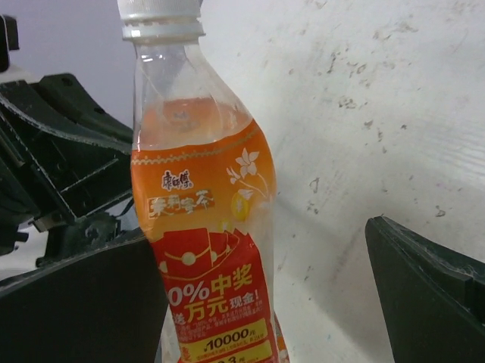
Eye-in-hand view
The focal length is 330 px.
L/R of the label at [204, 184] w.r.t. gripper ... left
